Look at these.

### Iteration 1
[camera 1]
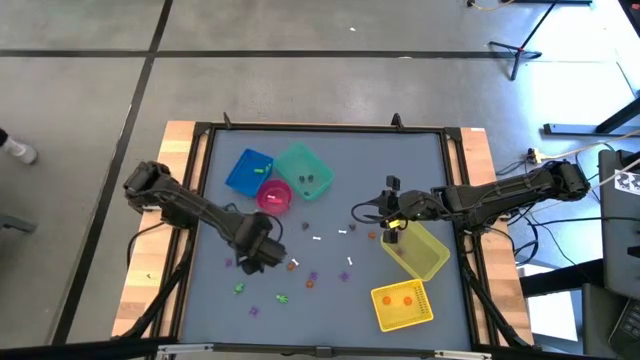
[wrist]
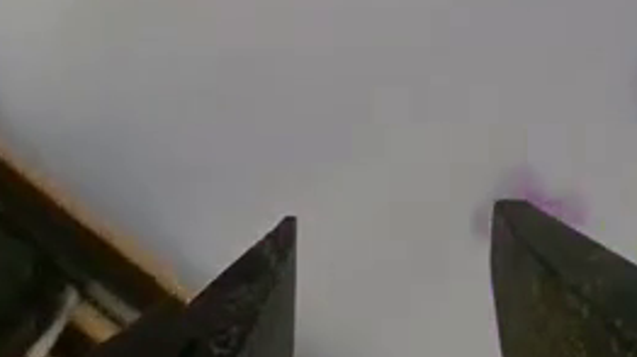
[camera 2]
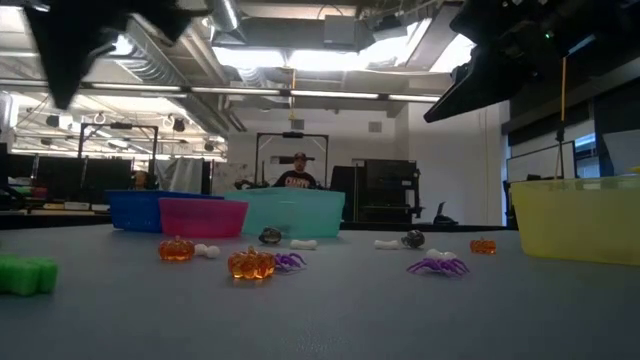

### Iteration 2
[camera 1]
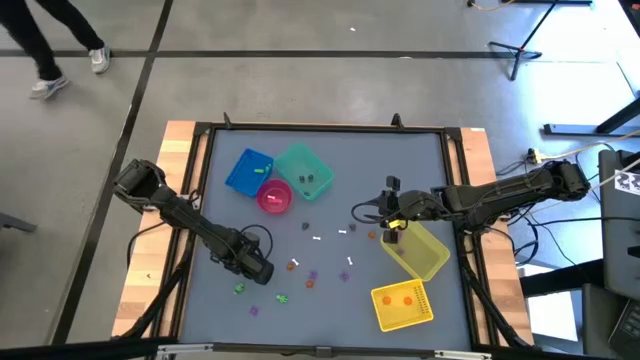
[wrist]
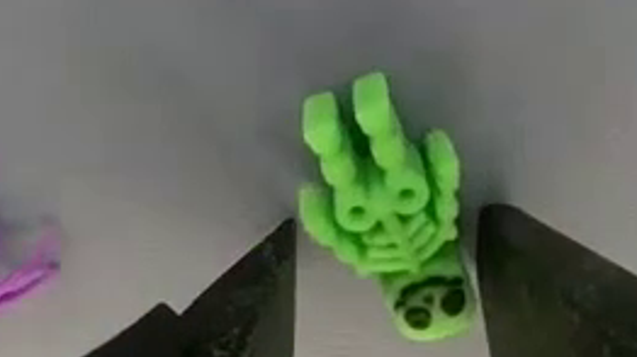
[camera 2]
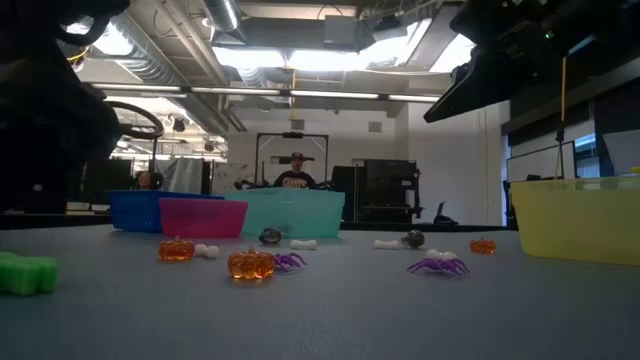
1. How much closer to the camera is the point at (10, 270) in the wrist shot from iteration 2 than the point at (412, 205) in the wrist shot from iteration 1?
5.7 in.
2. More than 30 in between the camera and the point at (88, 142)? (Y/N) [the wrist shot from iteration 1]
N.
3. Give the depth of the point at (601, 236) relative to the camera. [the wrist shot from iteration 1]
About 9.4 in.
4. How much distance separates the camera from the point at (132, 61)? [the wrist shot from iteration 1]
About 10.4 in.
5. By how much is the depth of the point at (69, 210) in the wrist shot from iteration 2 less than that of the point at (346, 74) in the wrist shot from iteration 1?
5.3 in.
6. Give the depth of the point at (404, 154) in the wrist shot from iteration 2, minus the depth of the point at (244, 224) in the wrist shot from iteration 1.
-7.3 in.
